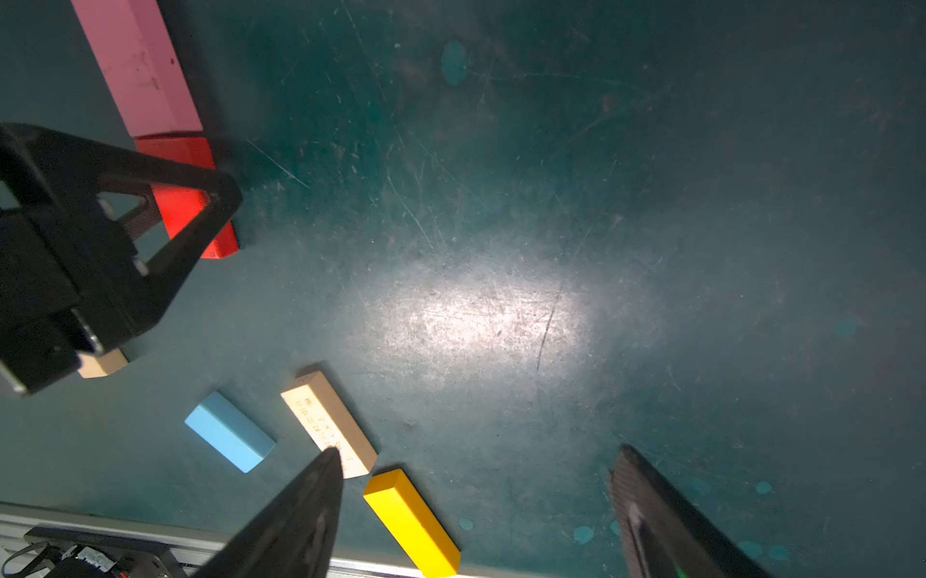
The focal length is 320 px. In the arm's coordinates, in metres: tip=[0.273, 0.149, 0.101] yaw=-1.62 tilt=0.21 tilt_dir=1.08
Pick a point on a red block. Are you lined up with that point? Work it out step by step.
Red block: pixel (181, 203)
Going straight down, the gripper lands at: (501, 317)
Offset right in the image: about -0.158 m
Offset up in the image: about 0.057 m
Image right, in the arm's axes = (cos(yaw), sin(yaw)) = (cos(-1.62), sin(-1.62)) = (-0.049, -0.999)
Image up, in the arm's axes = (-sin(yaw), cos(yaw)) = (0.999, -0.049)
Move = offset right * image right + offset up * image up = -0.158 * (-0.049, -0.999) + 0.057 * (0.999, -0.049) = (0.065, 0.155) m
New position = tip + move = (0.273, 0.149) + (0.065, 0.155) = (0.338, 0.304) m
Distance to move = sqrt(0.065^2 + 0.155^2) = 0.168 m
Lined up (within 0.02 m)? 0.168 >= 0.02, so no
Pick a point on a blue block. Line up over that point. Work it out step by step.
Blue block: pixel (217, 420)
Going straight down, the gripper lands at: (501, 317)
Offset right in the image: about -0.201 m
Offset up in the image: about -0.091 m
Image right, in the arm's axes = (cos(yaw), sin(yaw)) = (cos(-1.62), sin(-1.62)) = (-0.049, -0.999)
Image up, in the arm's axes = (-sin(yaw), cos(yaw)) = (0.999, -0.049)
Move = offset right * image right + offset up * image up = -0.201 * (-0.049, -0.999) + (-0.091) * (0.999, -0.049) = (-0.081, 0.205) m
New position = tip + move = (0.273, 0.149) + (-0.081, 0.205) = (0.192, 0.354) m
Distance to move = sqrt((-0.081)^2 + 0.205^2) = 0.220 m
Already lined up (within 0.02 m)? 0.220 >= 0.02, so no
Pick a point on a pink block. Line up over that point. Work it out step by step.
Pink block: pixel (123, 25)
Going straight down, the gripper lands at: (501, 317)
Offset right in the image: about -0.171 m
Offset up in the image: about 0.129 m
Image right, in the arm's axes = (cos(yaw), sin(yaw)) = (cos(-1.62), sin(-1.62)) = (-0.049, -0.999)
Image up, in the arm's axes = (-sin(yaw), cos(yaw)) = (0.999, -0.049)
Move = offset right * image right + offset up * image up = -0.171 * (-0.049, -0.999) + 0.129 * (0.999, -0.049) = (0.137, 0.165) m
New position = tip + move = (0.273, 0.149) + (0.137, 0.165) = (0.410, 0.314) m
Distance to move = sqrt(0.137^2 + 0.165^2) = 0.214 m
Already lined up (within 0.02 m)? 0.214 >= 0.02, so no
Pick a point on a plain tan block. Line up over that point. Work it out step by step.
Plain tan block: pixel (313, 400)
Going straight down, the gripper lands at: (501, 317)
Offset right in the image: about -0.117 m
Offset up in the image: about -0.061 m
Image right, in the arm's axes = (cos(yaw), sin(yaw)) = (cos(-1.62), sin(-1.62)) = (-0.049, -0.999)
Image up, in the arm's axes = (-sin(yaw), cos(yaw)) = (0.999, -0.049)
Move = offset right * image right + offset up * image up = -0.117 * (-0.049, -0.999) + (-0.061) * (0.999, -0.049) = (-0.055, 0.120) m
New position = tip + move = (0.273, 0.149) + (-0.055, 0.120) = (0.218, 0.269) m
Distance to move = sqrt((-0.055)^2 + 0.120^2) = 0.132 m
Already lined up (within 0.02 m)? 0.132 >= 0.02, so no
